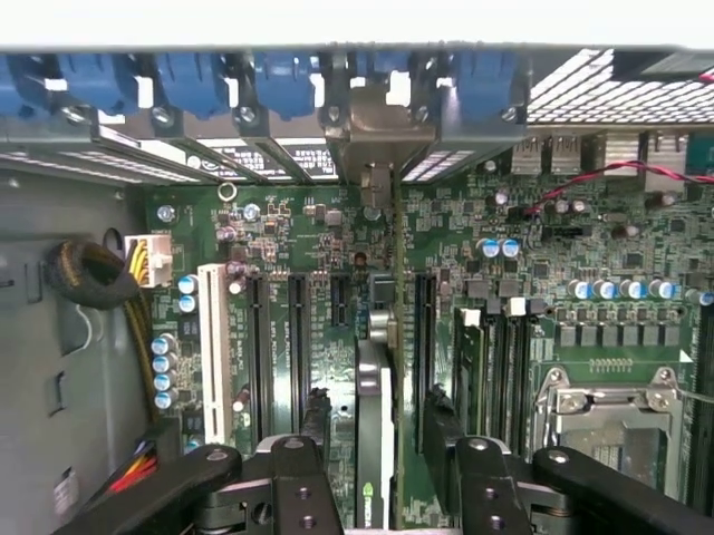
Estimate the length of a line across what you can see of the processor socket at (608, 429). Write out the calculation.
Actual size ≈ 7.7 cm
Opposite edges: (533, 425), (681, 433)
Apparent size = √((681 − 533)² + (433 − 425)²) = 148 px
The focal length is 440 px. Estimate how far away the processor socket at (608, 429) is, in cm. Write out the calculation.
Depth = focal length × actual size / apparent size = 440 × 7.7 / 148 = 22.9 cm
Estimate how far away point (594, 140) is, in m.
0.188
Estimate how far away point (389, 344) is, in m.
0.160
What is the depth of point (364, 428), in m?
0.147
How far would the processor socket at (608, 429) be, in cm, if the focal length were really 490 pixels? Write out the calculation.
Depth = focal length × actual size / apparent size = 490 × 7.7 / 148 = 25.5 cm
